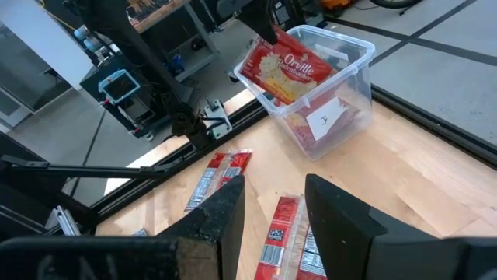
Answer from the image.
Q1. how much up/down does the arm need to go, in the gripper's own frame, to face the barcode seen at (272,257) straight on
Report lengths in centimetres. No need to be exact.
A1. 23 cm down

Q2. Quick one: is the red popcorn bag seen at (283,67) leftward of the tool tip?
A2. No

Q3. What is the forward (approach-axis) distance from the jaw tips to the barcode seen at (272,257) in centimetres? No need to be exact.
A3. 19 cm

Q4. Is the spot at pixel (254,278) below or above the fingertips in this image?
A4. Below

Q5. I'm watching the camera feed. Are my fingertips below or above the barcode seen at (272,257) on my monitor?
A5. Above

